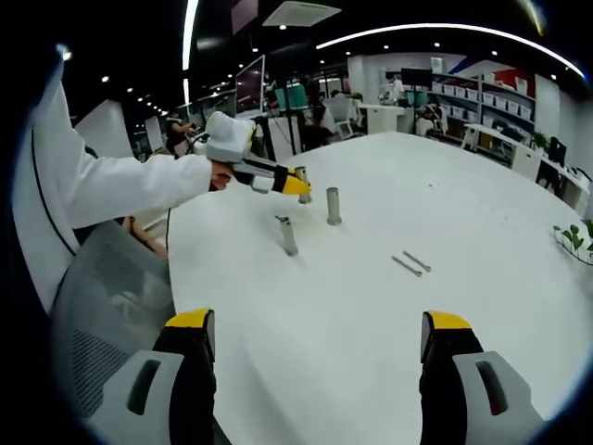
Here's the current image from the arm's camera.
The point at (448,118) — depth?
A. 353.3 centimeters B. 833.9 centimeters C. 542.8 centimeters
A. 353.3 centimeters
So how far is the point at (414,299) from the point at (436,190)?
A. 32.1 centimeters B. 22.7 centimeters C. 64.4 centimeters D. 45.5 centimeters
A. 32.1 centimeters
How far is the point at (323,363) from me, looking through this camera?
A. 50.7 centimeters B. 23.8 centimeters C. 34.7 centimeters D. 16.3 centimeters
D. 16.3 centimeters
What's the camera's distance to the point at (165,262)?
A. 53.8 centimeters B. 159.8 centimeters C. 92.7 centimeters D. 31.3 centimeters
D. 31.3 centimeters
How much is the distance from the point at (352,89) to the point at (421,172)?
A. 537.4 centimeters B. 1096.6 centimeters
A. 537.4 centimeters
